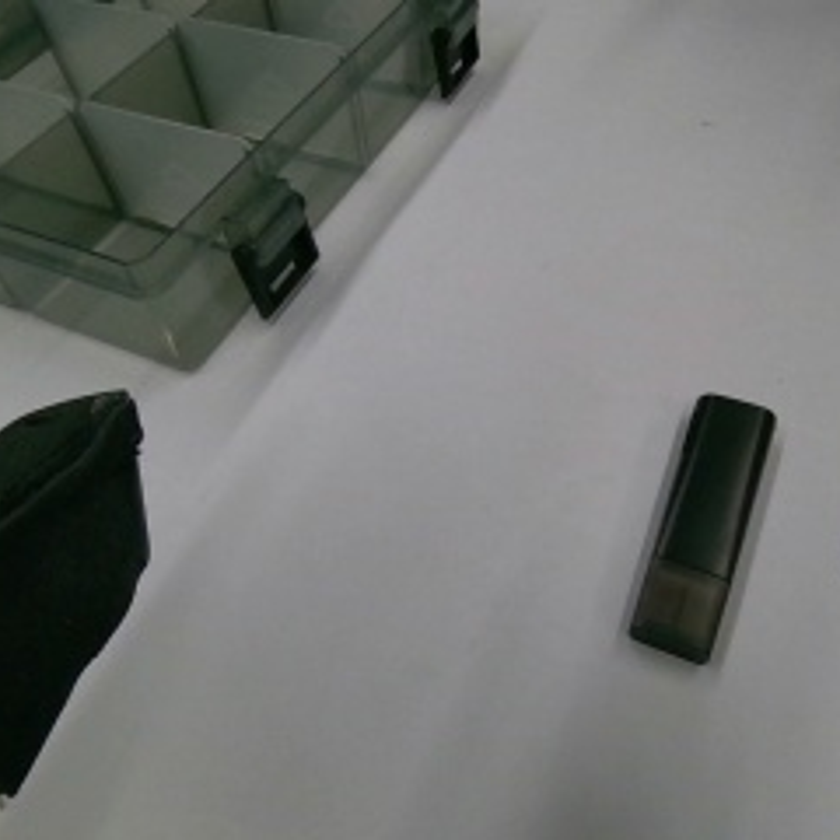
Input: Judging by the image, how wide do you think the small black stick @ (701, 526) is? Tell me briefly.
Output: Around 0.017 meters, I'd say.
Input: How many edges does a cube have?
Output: Twelve edges
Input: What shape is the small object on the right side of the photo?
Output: It is a long, narrow rectangular block with slightly rounded corners.
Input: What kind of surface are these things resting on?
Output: A plain, pale grey or white surface
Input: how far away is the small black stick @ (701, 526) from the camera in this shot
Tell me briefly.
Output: Close to 0.161 meters.
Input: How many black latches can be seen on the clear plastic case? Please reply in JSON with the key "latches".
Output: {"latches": 2}
